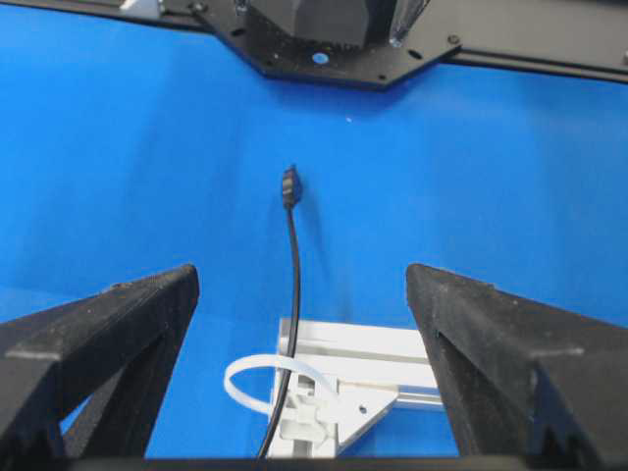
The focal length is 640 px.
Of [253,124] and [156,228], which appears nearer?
[156,228]

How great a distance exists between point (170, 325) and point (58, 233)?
0.252 meters

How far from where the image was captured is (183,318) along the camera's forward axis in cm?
14.6

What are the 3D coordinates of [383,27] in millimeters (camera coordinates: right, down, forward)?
(54, -161, 473)

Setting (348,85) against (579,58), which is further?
(579,58)

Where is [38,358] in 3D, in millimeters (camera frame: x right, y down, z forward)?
(-39, 16, 92)

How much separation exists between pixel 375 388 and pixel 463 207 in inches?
6.08

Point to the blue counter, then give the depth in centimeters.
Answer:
(118,148), 40.3 centimeters

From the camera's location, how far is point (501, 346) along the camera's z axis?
9.9 cm

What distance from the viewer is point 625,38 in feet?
1.753

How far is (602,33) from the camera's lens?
1.756 feet

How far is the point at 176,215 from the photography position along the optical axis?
37.5cm

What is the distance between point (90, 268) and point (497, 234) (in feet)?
0.784

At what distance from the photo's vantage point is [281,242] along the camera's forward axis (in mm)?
371

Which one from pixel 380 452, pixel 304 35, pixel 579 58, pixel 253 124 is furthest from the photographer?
pixel 579 58

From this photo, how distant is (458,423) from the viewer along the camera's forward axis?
123 mm

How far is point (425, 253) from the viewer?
37.6 cm

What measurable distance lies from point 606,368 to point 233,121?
1.206ft
